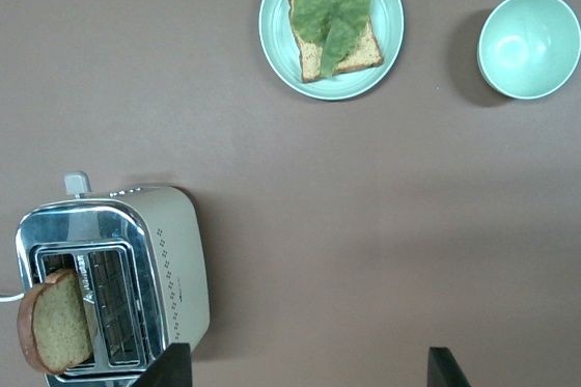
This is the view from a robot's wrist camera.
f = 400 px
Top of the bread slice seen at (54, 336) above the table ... 0.23 meters
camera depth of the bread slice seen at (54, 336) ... 0.42 meters
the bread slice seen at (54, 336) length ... 0.10 meters
